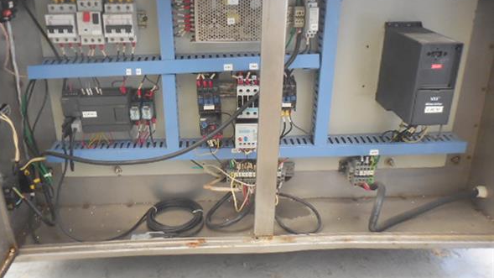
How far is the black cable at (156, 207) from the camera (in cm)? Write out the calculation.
Endpoints: (56, 212), (203, 211)
True size ≈ 30.8 cm
Size in the image = √((203 - 56)² + (212 - 211)²) = 147 px
Focal length ≈ 400 px
Distance = focal length · true size / size in the image = 400 · 30.8 / 147 = 83.8 cm
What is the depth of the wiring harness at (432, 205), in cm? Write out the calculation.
Endpoints: (369, 187), (488, 189)
True size ≈ 26.3 cm
Size in the image = √((488 - 369)² + (189 - 187)²) = 119 px
Distance = focal length · true size / size in the image = 400 · 26.3 / 119 = 88.4 cm
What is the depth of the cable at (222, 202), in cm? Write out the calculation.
Endpoints: (210, 229), (250, 195)
True size ≈ 11.5 cm
Size in the image = √((250 - 210)² + (229 - 195)²) = 52 px
Distance = focal length · true size / size in the image = 400 · 11.5 / 52 = 88.5 cm
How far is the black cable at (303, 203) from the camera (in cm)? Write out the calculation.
Endpoints: (275, 217), (321, 217)
True size ≈ 10.0 cm
Size in the image = 321 - 275 = 46 px
Distance = focal length · true size / size in the image = 400 · 10.0 / 46 = 87.0 cm
